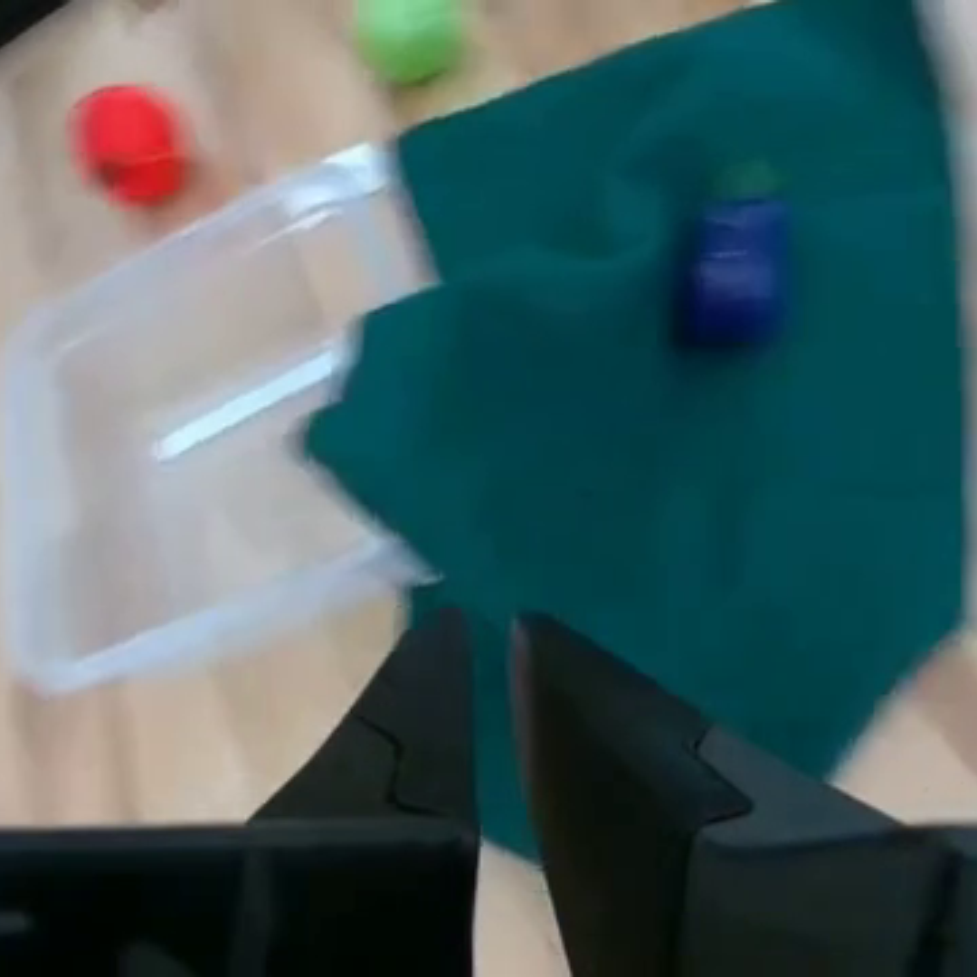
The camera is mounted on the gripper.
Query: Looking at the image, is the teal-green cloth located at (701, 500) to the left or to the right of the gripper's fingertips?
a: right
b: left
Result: a
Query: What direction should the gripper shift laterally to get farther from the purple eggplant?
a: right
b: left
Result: b
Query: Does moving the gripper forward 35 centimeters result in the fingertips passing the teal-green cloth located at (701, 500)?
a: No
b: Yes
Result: b
